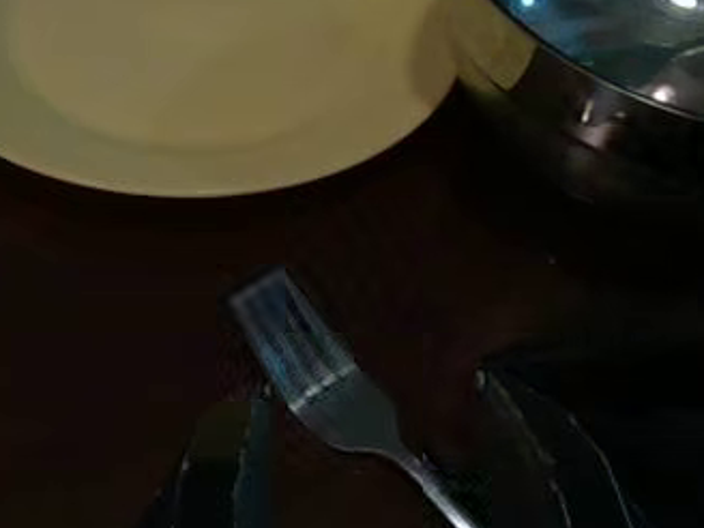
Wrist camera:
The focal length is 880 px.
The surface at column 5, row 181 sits 27 cm from the camera.
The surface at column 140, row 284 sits 25 cm from the camera.
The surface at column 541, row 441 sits 9 cm from the camera.
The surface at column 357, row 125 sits 30 cm from the camera.
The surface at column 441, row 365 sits 25 cm from the camera.
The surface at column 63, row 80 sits 30 cm from the camera.
